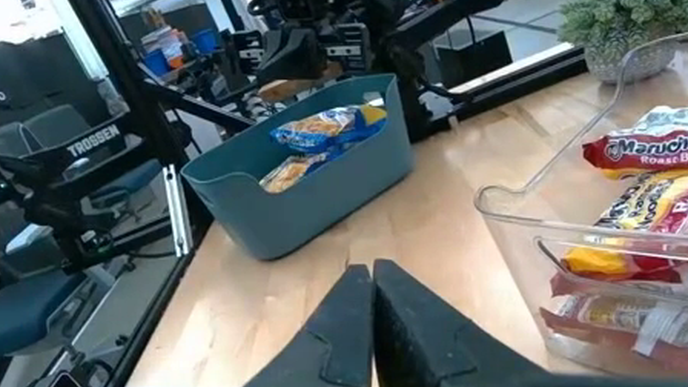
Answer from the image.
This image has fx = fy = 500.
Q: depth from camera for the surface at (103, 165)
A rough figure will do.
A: Close to 76 cm.
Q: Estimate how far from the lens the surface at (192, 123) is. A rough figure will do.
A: Close to 81 cm.
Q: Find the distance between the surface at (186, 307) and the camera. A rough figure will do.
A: Looks like 53 cm.
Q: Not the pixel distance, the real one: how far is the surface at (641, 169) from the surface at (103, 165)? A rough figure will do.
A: My estimate is 71 cm.
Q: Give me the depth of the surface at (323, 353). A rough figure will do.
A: 7 cm, roughly.
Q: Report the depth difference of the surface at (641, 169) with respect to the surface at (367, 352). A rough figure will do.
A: Looks like 25 cm.
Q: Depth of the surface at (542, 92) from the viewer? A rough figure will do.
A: Approximately 69 cm.
